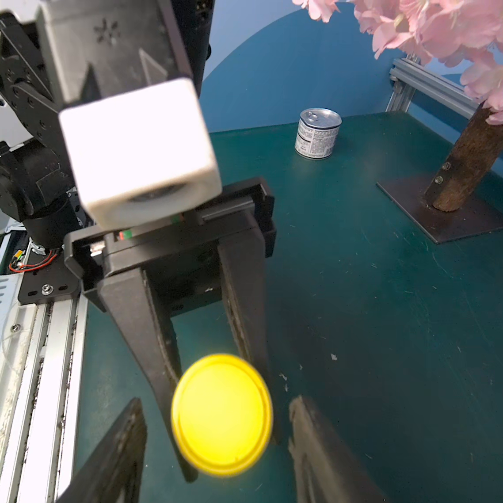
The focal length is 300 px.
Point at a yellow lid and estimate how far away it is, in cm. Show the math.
Location: (221, 413)
Edge pixels: (171, 415), (272, 415)
Apparent size = 272 - 171 = 101 px
True size ≈ 3.3 cm
Distance = focal length × true size / apparent size = 300 × 3.3 / 101 = 9.8 cm
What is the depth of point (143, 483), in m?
0.250
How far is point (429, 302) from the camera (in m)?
0.369
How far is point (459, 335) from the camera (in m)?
0.340
